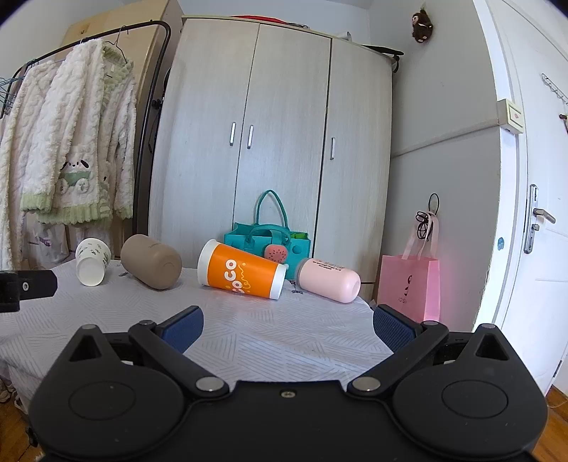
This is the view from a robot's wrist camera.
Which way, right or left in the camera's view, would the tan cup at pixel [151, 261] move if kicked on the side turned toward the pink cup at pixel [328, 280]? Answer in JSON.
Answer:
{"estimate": "left"}
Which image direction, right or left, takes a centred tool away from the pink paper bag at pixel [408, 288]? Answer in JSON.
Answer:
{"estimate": "left"}
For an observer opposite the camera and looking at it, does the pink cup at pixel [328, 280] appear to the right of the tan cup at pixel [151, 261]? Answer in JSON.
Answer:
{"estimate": "no"}
